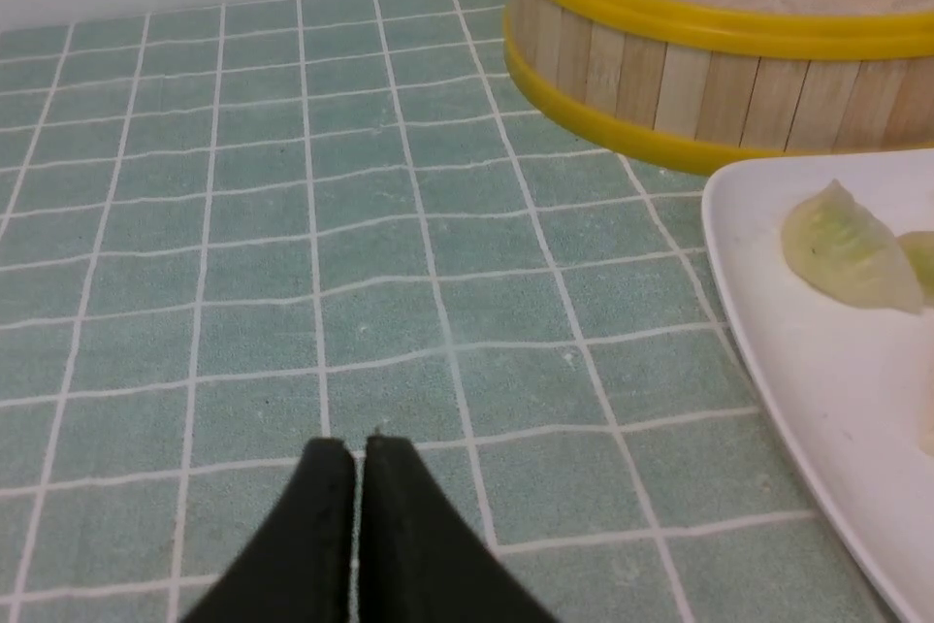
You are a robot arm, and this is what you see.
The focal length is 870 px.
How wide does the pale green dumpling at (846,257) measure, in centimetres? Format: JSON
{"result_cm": 3.0}
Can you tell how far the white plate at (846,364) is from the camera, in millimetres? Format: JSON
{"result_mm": 290}
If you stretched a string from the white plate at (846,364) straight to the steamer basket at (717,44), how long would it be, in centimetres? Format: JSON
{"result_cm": 13.5}
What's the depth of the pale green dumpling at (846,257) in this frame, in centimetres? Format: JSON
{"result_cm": 30.6}
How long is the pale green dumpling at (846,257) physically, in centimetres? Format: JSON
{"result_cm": 5.4}
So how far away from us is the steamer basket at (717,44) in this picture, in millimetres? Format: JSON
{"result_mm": 347}
